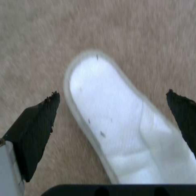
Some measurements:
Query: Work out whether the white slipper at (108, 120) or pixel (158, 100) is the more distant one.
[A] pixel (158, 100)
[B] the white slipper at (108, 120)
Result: [A]
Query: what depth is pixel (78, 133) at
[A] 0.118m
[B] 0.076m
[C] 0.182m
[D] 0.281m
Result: [C]
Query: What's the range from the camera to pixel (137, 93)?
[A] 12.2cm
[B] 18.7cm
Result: [B]
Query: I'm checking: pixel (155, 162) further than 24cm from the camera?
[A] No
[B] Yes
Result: [A]
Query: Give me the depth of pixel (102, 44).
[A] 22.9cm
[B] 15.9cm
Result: [A]
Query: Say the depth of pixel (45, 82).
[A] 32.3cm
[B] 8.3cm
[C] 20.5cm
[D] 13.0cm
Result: [C]
